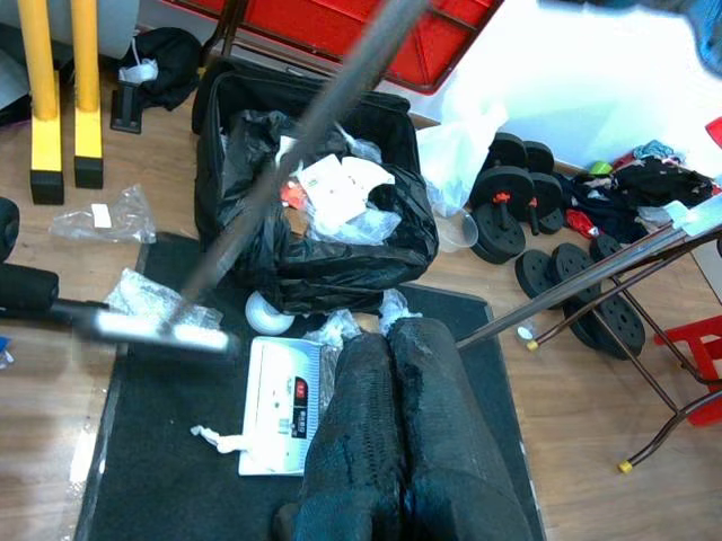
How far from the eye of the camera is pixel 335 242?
2.873 ft

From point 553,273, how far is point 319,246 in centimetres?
86.0

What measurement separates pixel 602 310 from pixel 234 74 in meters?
1.18

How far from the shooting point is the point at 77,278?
0.77m

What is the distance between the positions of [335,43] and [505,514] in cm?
117.7

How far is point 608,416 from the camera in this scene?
131.4cm

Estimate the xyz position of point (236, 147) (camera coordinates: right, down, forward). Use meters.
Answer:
(-0.233, -0.216, 0.795)

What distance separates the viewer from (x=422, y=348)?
88 millimetres

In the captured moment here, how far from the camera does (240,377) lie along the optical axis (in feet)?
2.71

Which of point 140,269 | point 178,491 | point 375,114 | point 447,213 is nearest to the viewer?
point 178,491

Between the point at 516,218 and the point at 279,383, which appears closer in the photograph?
the point at 279,383

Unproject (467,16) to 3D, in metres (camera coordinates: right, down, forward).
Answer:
(0.237, -0.619, 1.106)

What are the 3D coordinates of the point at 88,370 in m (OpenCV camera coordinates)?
(-0.451, 0.160, 0.725)

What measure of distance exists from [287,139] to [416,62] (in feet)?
1.55

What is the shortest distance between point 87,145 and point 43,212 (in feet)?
0.47

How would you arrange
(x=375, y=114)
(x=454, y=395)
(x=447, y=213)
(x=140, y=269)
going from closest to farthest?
(x=454, y=395) < (x=140, y=269) < (x=375, y=114) < (x=447, y=213)

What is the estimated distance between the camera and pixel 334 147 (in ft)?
3.11

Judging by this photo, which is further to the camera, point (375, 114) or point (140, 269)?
point (375, 114)

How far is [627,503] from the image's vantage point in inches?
47.26

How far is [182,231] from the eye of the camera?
35.22 inches

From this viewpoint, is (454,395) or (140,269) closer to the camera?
(454,395)

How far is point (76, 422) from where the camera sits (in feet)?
2.26

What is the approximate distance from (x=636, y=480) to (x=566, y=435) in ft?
0.86
